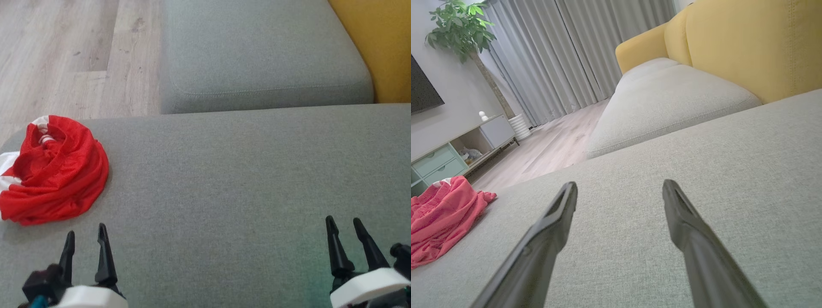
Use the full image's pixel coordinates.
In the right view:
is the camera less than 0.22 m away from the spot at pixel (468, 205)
Nope
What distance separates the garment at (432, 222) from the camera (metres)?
Roughly 0.381 m
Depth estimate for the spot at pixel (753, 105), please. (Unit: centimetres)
Roughly 59.2 cm
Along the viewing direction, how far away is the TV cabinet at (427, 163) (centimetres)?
Roughly 190.4 cm
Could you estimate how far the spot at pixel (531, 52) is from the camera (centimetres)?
Roughly 365.3 cm
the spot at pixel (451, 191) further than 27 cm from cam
Yep
